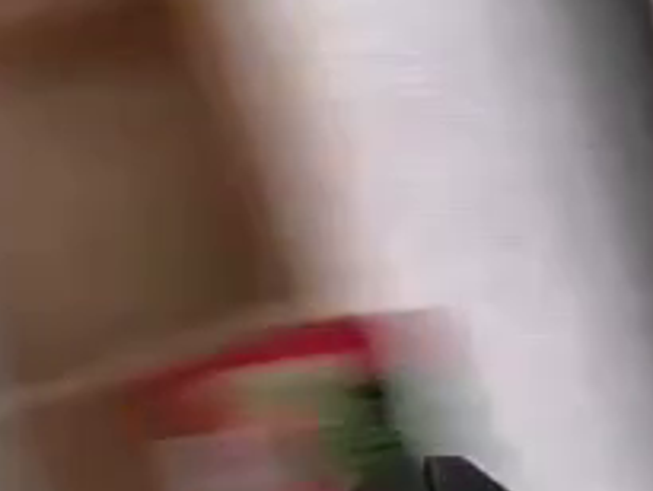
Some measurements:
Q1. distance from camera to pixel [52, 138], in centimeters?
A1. around 24.1 centimeters

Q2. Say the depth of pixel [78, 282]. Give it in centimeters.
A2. around 23.9 centimeters

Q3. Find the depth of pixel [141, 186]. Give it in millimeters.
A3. around 245 millimeters

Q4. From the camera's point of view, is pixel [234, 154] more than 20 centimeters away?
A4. yes

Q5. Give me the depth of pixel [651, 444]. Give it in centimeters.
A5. around 29.3 centimeters

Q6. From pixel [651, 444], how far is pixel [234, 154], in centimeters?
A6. around 14.5 centimeters

